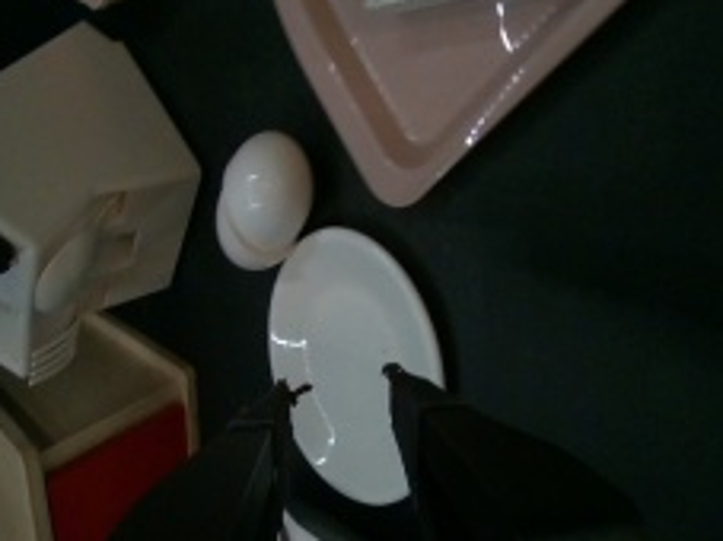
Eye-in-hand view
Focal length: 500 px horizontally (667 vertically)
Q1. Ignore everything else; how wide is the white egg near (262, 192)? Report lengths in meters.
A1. Probably around 0.041 meters.

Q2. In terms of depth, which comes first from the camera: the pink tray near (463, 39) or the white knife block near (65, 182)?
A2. Going with the pink tray.

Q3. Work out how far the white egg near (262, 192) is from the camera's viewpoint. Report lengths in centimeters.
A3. The white egg near (262, 192) sits about 20.8 centimeters away.

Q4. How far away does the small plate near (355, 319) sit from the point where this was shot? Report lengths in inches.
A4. Looks like 8.9 inches.

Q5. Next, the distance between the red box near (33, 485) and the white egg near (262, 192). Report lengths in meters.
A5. Around 0.176 meters.

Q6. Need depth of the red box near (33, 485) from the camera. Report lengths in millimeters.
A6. Estimated at 263 millimeters.

